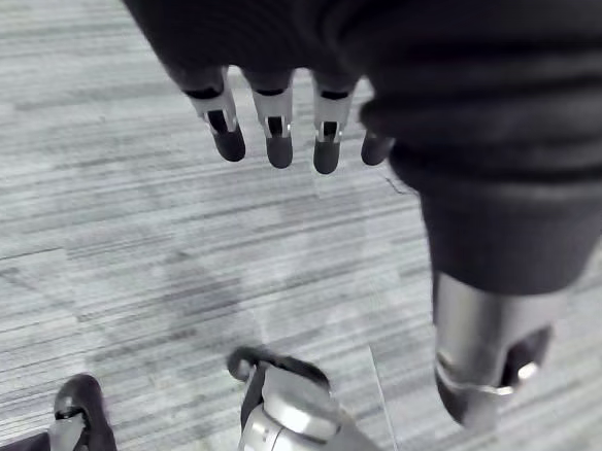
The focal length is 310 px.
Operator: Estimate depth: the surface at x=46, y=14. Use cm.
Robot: approx. 59.1 centimeters
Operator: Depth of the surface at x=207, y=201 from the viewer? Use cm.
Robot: approx. 57.8 centimeters
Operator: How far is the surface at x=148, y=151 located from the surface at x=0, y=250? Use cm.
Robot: approx. 28.2 centimeters
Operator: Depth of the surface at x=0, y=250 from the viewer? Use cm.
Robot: approx. 52.2 centimeters
